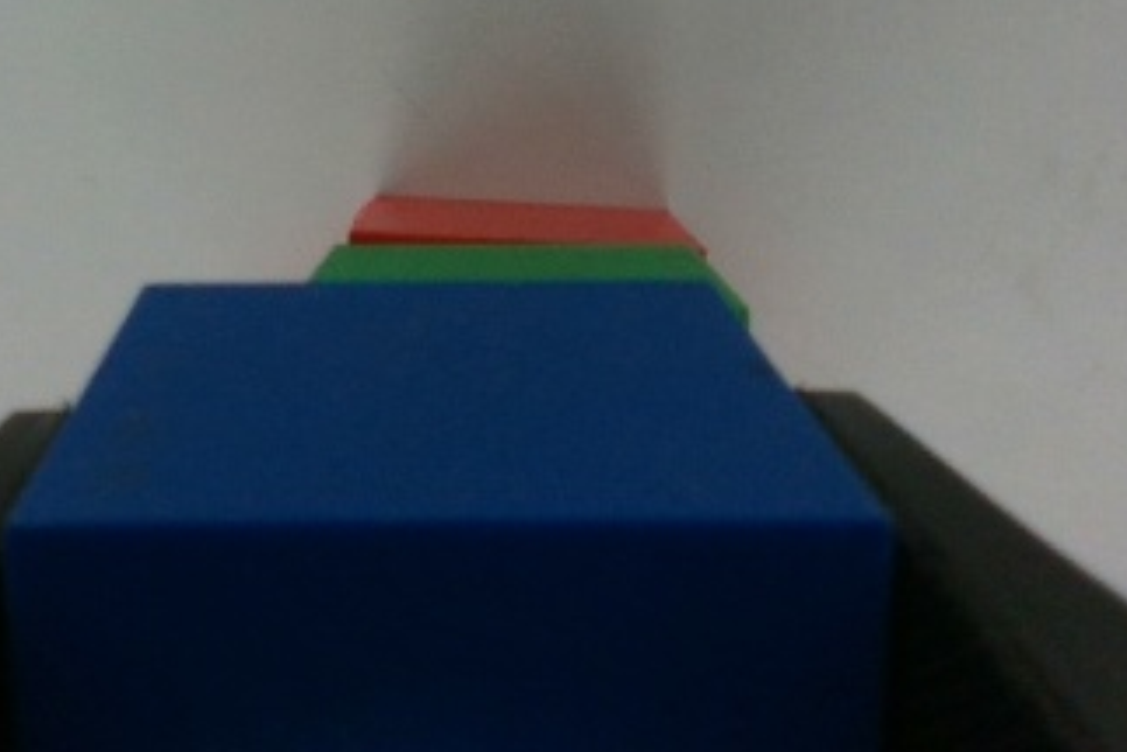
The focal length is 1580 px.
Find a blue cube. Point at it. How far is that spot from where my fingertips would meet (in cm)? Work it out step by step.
Where the fingertips would meet: at (449, 585), depth ≈ 11.9 cm
Blue cube: at (449, 529), depth ≈ 9.7 cm
Forward = object depth - fingertip depth = 9.7 - 11.9 = -2.2 cm
Right of the fingertips ≈ -0.1 cm
Down from the fingertips ≈ -0.9 cm
Straight-line distance = sqrt(forward^2 + right^2 + down^2) = sqrt((-2.2)^2 + (-0.1)^2 + (-0.9)^2) = 2.4 cm
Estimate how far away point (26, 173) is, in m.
0.260
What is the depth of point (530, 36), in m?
0.257
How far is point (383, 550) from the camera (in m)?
0.097
